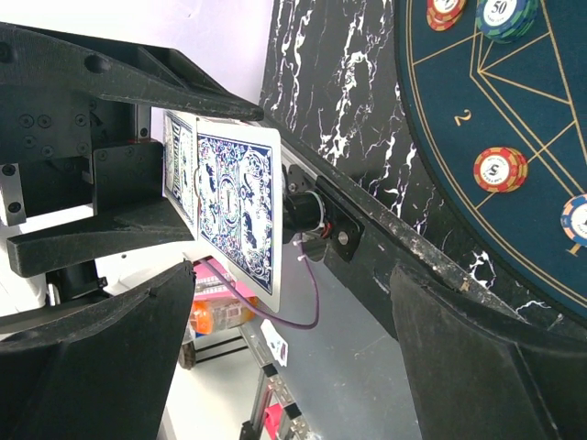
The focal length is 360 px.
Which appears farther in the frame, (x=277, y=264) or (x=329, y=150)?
(x=329, y=150)

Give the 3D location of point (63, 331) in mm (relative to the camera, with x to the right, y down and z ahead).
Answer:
(-50, 23, 77)

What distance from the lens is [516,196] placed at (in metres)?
0.318

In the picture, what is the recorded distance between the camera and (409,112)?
402mm

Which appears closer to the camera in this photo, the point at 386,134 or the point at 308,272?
the point at 386,134

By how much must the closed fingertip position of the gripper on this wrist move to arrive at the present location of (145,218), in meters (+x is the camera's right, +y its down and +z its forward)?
(-0.087, -0.023, 0.063)

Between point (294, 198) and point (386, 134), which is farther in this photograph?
point (294, 198)

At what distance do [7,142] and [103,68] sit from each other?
5.6 cm

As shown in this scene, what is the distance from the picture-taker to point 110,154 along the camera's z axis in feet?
0.692

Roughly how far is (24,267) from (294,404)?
72.7cm

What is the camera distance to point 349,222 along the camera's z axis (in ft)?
1.716

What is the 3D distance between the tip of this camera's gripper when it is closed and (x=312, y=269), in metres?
0.494

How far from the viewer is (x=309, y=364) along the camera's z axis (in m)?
0.705

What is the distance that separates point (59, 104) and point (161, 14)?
50.5 cm

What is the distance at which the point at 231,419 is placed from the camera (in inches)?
90.39

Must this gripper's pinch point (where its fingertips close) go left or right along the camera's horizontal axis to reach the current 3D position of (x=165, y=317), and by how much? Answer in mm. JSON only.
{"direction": "left", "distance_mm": 40}

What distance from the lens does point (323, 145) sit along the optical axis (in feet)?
1.820

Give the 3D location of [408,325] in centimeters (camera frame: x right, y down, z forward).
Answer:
(4.0, 3.5, 12.3)

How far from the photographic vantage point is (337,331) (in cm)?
60.1

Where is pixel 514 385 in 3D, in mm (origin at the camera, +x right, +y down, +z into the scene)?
(40, 30, 65)

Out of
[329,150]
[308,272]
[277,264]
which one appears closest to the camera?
[277,264]

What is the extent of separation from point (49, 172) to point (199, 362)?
97.83 inches

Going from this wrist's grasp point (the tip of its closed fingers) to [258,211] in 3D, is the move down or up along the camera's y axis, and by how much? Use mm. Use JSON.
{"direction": "up", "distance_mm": 24}

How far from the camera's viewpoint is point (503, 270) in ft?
1.126

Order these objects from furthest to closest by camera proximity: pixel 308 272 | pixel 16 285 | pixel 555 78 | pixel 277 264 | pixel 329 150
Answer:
pixel 308 272 > pixel 329 150 > pixel 16 285 > pixel 555 78 > pixel 277 264

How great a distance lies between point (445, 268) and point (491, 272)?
57 mm

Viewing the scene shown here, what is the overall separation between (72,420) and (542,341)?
0.093 m
